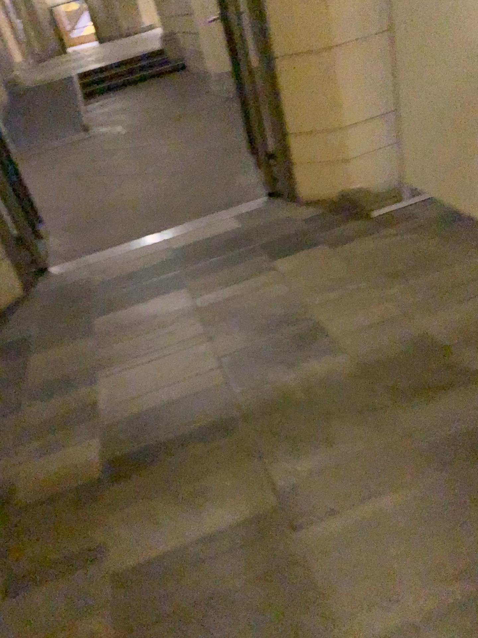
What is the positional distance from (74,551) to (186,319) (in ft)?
3.83

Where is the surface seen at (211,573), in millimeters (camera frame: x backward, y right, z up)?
(-1350, -67, -667)

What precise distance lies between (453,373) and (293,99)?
1.92 m

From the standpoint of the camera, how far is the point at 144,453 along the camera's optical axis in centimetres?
177

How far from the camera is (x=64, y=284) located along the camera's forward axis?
3.12 metres

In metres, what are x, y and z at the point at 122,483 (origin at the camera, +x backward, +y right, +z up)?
(-1.68, -0.37, -0.55)

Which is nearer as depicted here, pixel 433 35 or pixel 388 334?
pixel 388 334

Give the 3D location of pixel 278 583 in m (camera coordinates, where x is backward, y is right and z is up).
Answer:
(-1.29, 0.10, -0.66)

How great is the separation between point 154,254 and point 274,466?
1888 millimetres

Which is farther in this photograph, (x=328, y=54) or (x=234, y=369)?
(x=328, y=54)

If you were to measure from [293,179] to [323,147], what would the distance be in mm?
292

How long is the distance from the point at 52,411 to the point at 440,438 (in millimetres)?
1442

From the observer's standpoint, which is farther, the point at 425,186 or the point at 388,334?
the point at 425,186

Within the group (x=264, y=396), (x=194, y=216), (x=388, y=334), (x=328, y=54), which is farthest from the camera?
(x=194, y=216)

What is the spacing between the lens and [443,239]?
2490mm

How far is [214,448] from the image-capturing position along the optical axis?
5.65ft

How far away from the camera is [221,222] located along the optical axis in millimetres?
3371

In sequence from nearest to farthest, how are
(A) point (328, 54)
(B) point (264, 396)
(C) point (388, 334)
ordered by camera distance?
(B) point (264, 396), (C) point (388, 334), (A) point (328, 54)

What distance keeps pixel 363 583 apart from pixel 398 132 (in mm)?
2151

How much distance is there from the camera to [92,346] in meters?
2.44

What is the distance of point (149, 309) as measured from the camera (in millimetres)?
2617

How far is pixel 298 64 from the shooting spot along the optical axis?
112 inches

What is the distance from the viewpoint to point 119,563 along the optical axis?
144 centimetres
